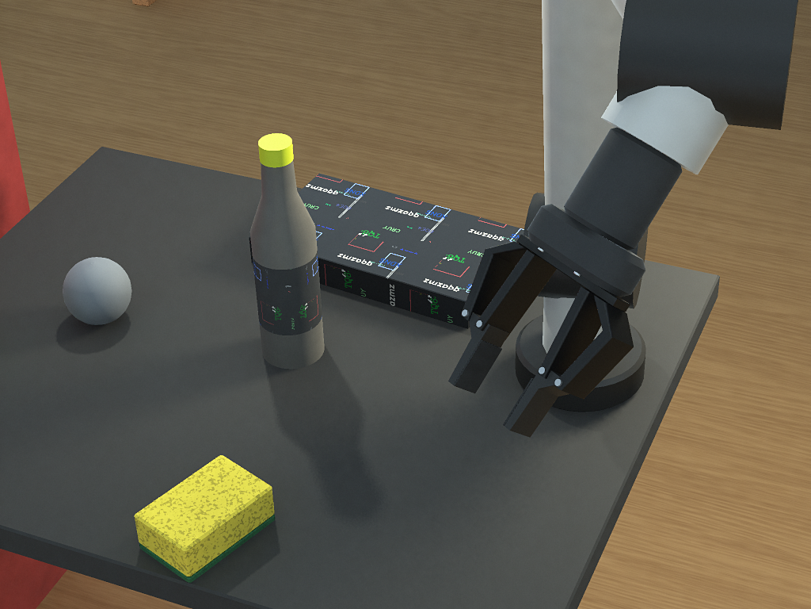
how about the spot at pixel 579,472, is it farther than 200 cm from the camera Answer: No
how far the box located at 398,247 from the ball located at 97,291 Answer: 30 cm
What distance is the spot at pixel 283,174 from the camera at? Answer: 141 cm
